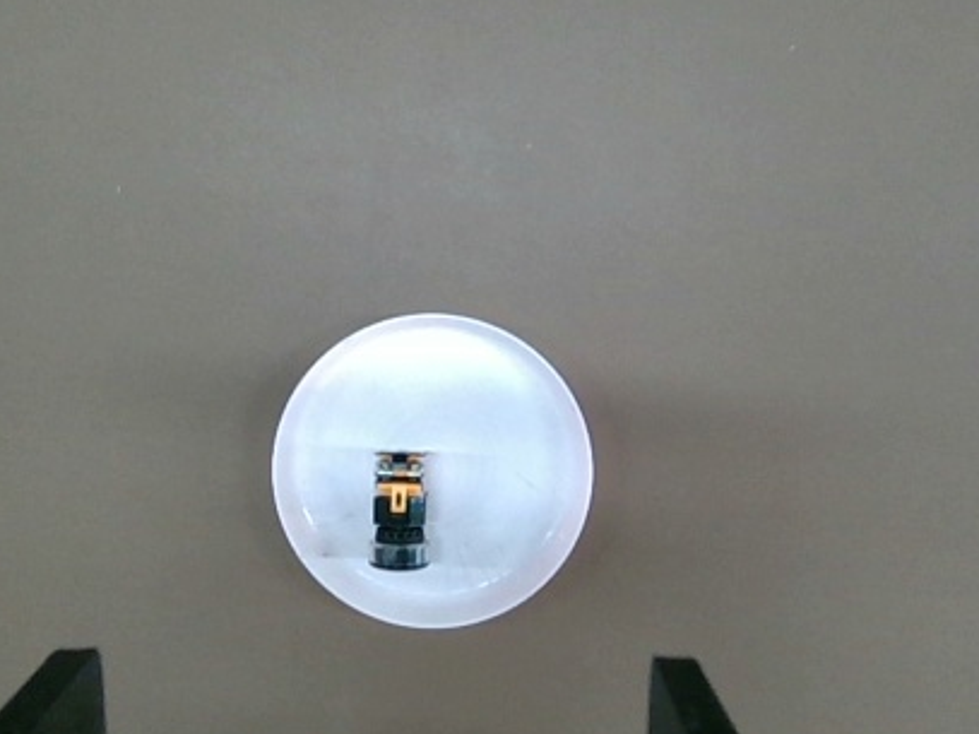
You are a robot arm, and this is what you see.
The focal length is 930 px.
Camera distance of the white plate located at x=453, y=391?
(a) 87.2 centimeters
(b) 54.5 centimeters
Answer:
b
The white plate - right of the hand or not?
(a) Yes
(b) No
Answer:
a
